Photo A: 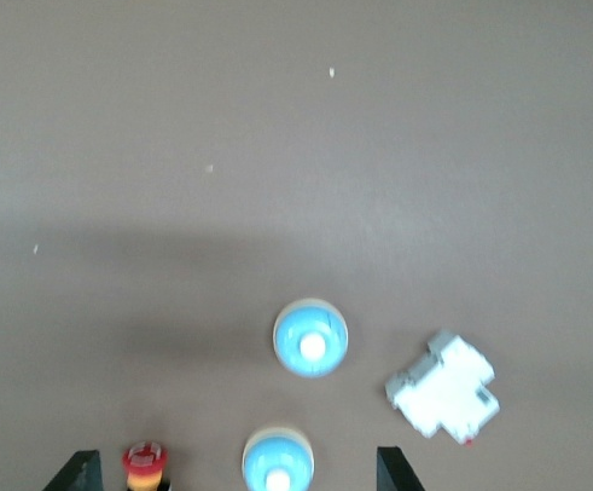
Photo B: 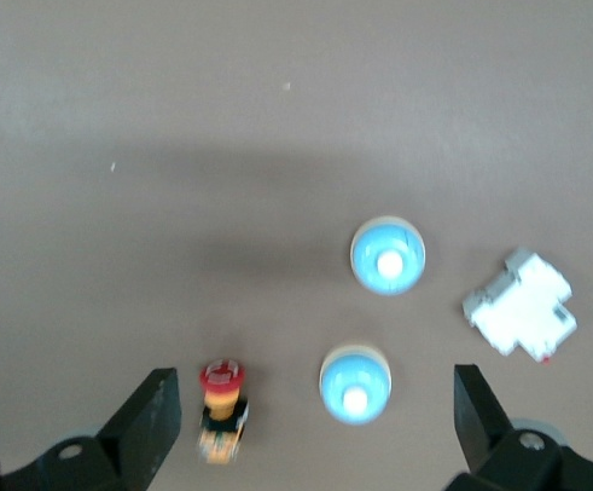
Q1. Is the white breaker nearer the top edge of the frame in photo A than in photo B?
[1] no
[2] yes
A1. [1] no

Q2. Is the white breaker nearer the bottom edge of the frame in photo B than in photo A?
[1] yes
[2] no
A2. [2] no

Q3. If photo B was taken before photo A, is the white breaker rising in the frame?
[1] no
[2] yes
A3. [1] no

